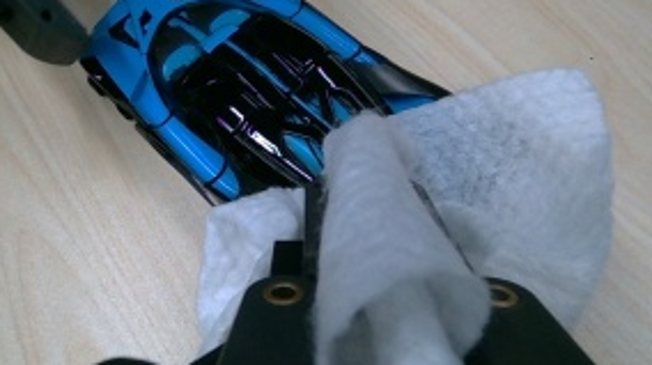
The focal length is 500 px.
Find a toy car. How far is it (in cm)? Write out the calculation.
Position in the image: (233, 72)
Endpoints: (189, 178), (308, 6)
Apparent size = √((308 − 189)² + (178 − 6)²) = 209 px
Real size ≈ 6.5 cm
Distance from the camera = focal length × real size / apparent size = 500 × 6.5 / 209 = 15.6 cm
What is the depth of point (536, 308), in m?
0.070
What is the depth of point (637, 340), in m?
0.127
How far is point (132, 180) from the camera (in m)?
0.161
